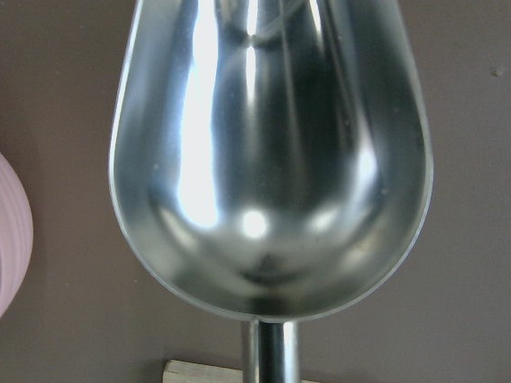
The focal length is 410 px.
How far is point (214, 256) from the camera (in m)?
0.142
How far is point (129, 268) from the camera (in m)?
0.368
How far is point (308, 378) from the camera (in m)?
0.375
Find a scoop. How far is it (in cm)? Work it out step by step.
Location: (272, 158)
Opposite edges: (116, 214), (424, 214)
Size in the image = 424 - 116 = 308 px
True size ≈ 10.9 cm
Distance from the camera = focal length * true size / size in the image = 410 * 10.9 / 308 = 14.5 cm
